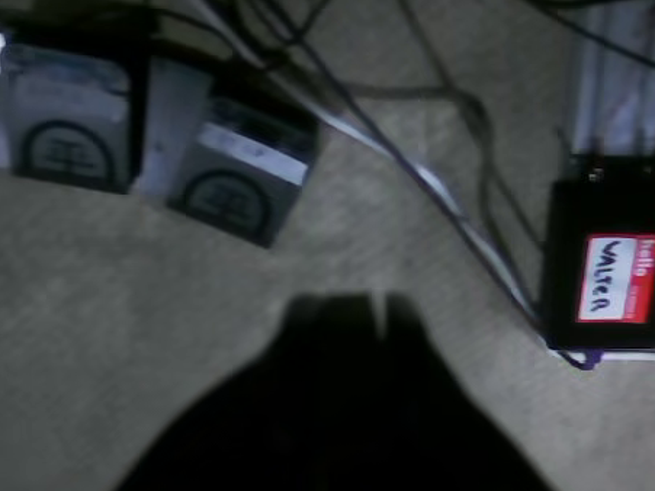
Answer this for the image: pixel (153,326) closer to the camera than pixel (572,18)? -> No
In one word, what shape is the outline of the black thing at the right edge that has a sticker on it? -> Rectangular
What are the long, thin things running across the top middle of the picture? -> They are cables, some dark and one lighter.
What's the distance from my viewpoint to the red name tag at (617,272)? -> Approximately 0.573 metres
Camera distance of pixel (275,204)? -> Approximately 0.614 metres
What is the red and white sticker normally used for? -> Showing someone's name
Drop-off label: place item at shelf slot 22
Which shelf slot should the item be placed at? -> The item should be placed at shelf slot 22.
